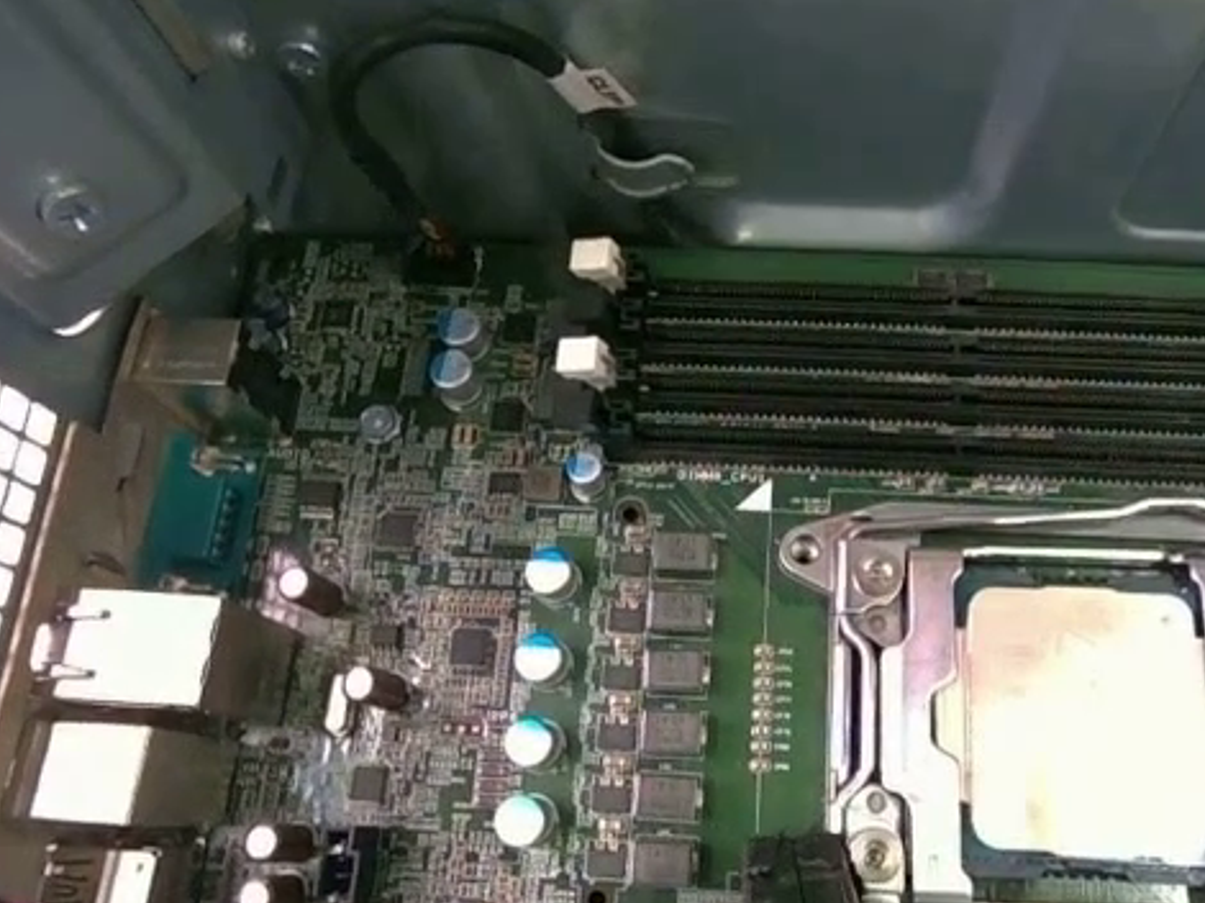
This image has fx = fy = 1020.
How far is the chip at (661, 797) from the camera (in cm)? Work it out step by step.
Actual size ~ 1.1 cm
Opposite edges: (634, 797), (701, 797)
Size in the image = 701 - 634 = 67 px
Depth = focal length * actual size / size in the image = 1020 * 1.1 / 67 = 16.7 cm
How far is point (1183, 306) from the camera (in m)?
0.195
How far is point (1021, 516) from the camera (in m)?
0.182
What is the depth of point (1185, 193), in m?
0.185
